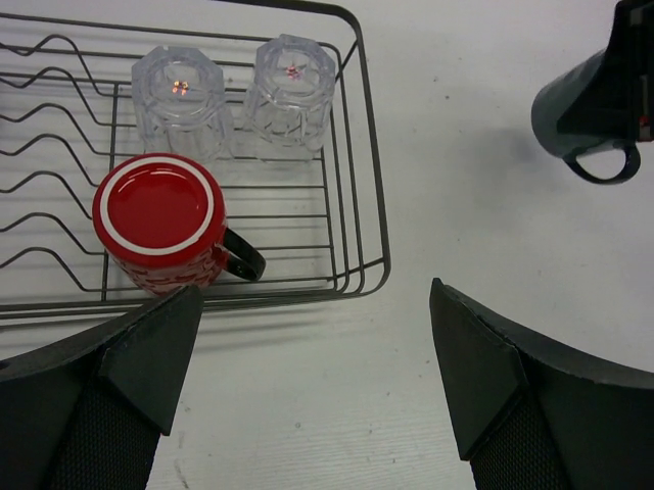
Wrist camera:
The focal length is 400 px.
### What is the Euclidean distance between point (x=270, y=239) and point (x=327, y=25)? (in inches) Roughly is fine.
Around 11 inches

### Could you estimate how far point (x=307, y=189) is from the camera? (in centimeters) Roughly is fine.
Around 40 centimeters

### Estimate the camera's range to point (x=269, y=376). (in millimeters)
Around 344 millimeters

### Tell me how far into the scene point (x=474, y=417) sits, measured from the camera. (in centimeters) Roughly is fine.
Around 10 centimeters

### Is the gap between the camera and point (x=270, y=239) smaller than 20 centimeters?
No

